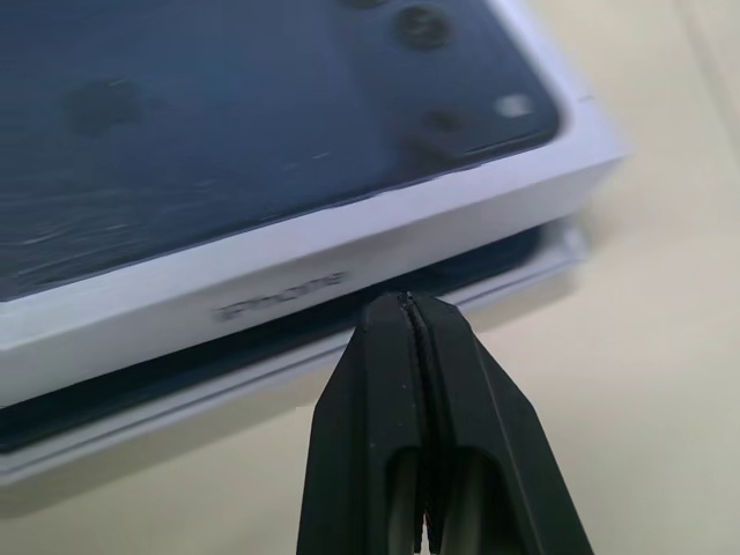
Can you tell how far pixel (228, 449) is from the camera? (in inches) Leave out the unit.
4.7

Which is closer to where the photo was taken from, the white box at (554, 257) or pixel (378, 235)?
pixel (378, 235)

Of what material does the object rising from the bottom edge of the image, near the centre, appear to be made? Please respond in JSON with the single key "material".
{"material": "plastic"}

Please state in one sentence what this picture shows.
The picture shows a white iPhone box resting on another flat, dark-topped item with white edges, with a black gripper in the foreground.

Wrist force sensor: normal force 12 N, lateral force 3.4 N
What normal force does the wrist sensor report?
The wrist sensor reports a normal force of 12 N.

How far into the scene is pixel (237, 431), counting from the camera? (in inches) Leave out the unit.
4.7

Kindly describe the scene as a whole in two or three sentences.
A white iPhone box with a dark blue phone pictured on its top is stacked on a similar flat item with a dark top and white edges. Both rest on a plain cream-coloured surface. A black, tapered gripper extends upward from the bottom of the view, and the background is somewhat blurred.

